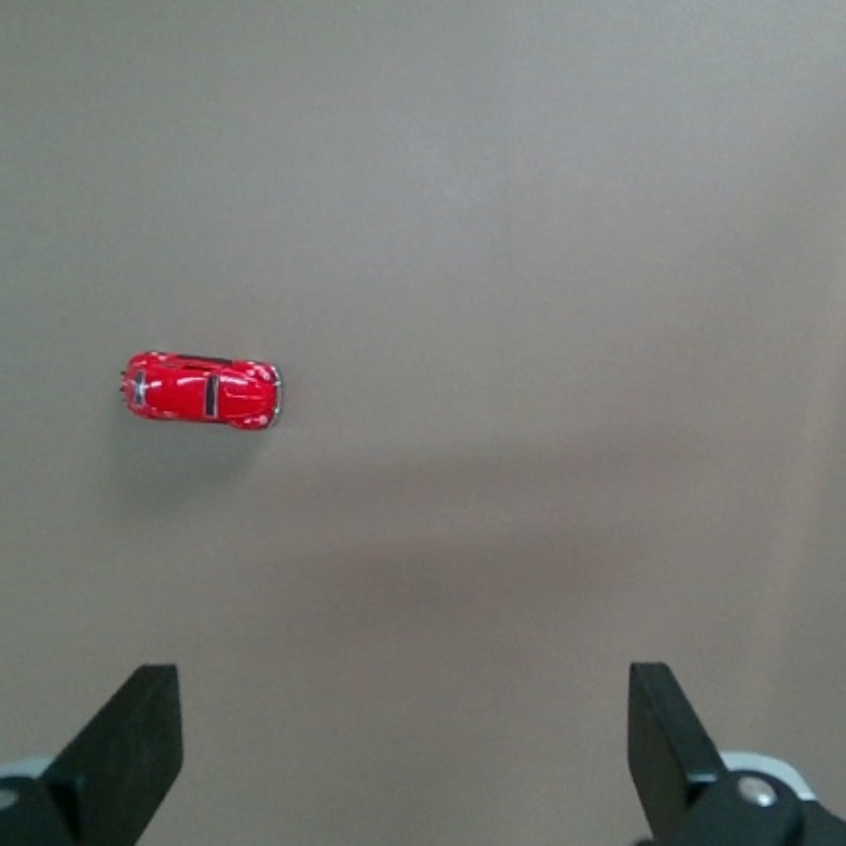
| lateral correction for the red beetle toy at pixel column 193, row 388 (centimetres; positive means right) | -16.5 |
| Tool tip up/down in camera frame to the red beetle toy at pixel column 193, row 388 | up |
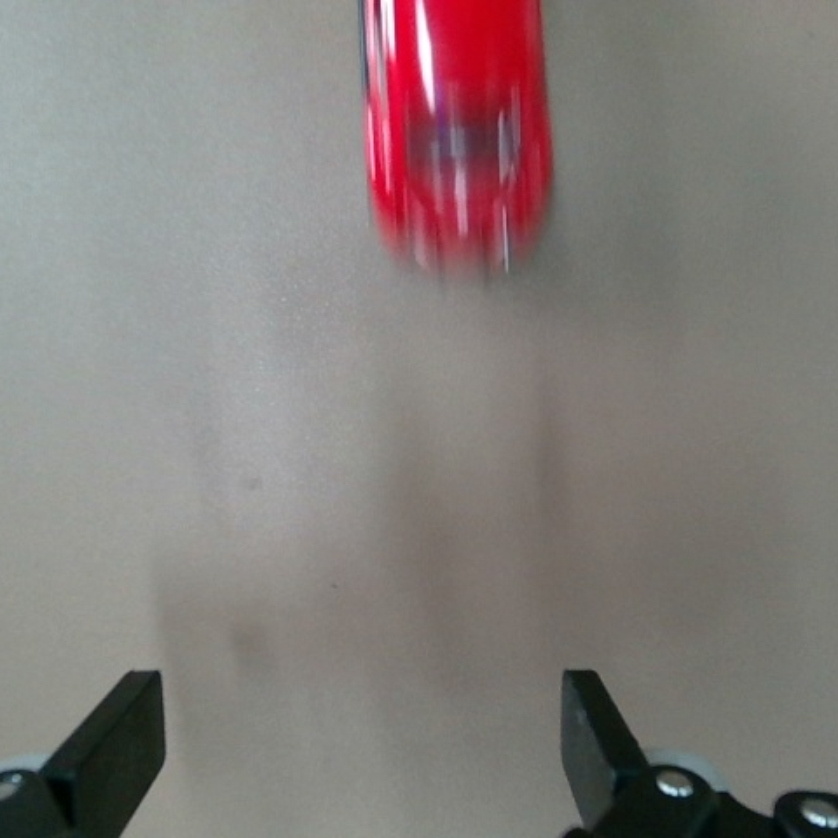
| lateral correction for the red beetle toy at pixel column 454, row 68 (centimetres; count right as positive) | 2.1 |
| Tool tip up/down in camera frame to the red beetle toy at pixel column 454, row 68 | up |
